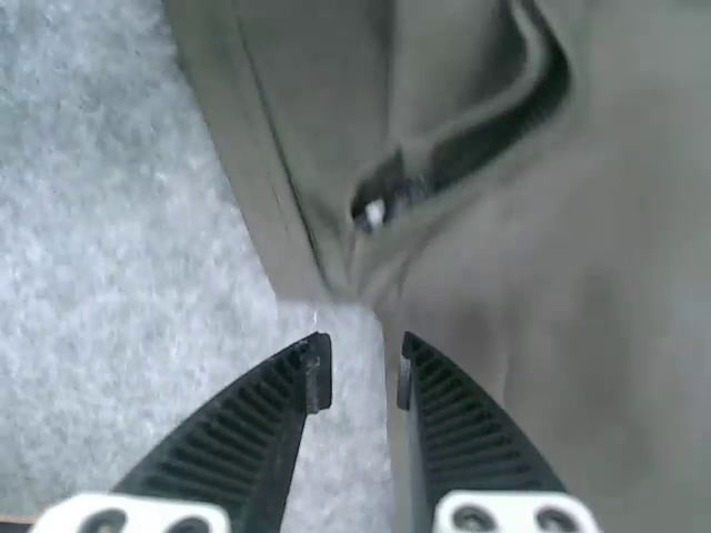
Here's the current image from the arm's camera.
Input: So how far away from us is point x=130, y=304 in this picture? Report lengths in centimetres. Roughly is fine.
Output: 17 centimetres.
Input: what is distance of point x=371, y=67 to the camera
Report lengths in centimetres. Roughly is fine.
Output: 15 centimetres.
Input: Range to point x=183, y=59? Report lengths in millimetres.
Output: 146 millimetres.
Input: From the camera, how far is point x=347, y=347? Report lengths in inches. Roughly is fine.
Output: 7 inches.
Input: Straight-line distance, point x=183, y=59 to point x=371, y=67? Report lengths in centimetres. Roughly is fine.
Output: 5 centimetres.
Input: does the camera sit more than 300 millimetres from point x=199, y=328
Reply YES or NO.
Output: NO.
